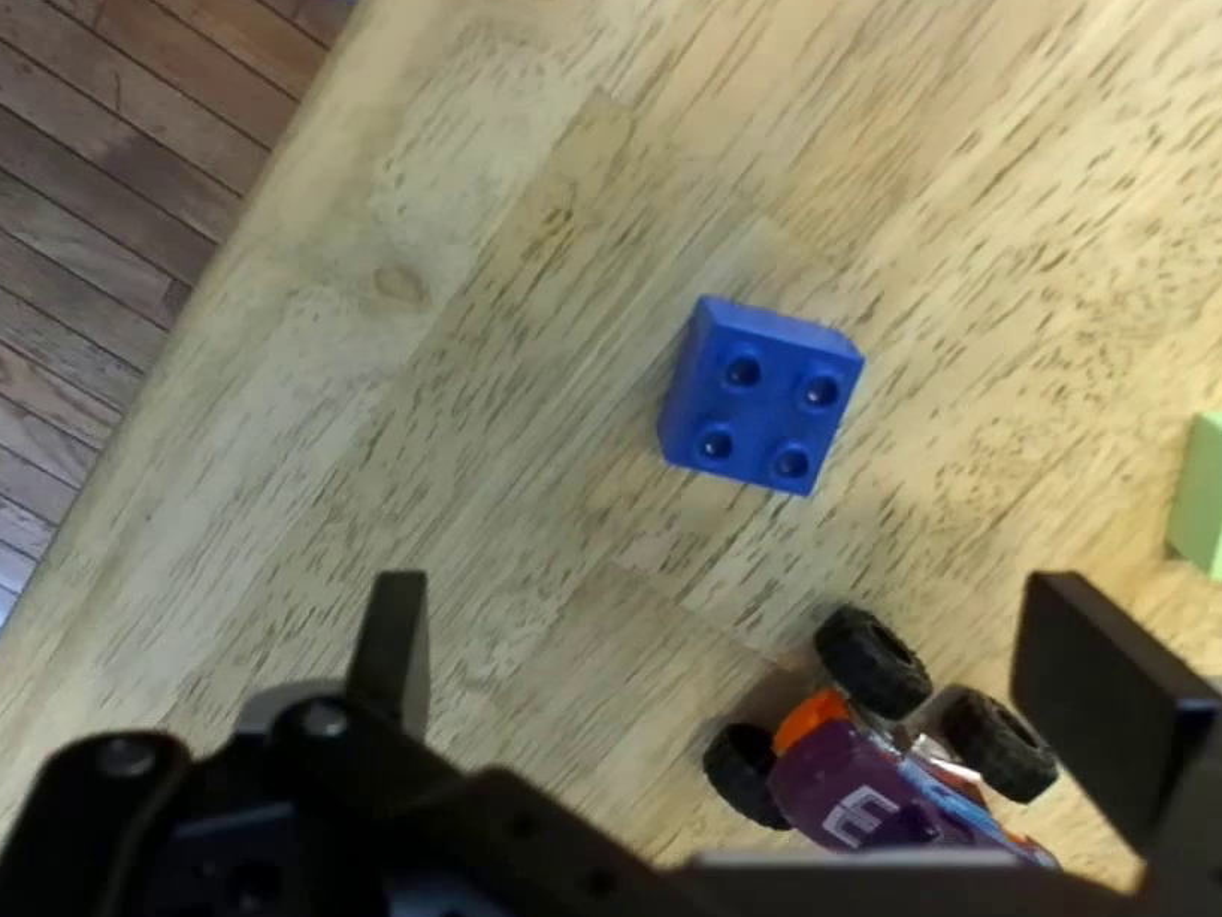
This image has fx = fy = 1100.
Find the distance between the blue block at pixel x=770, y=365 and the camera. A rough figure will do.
22 cm
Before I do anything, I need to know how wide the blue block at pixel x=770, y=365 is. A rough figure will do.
3 cm
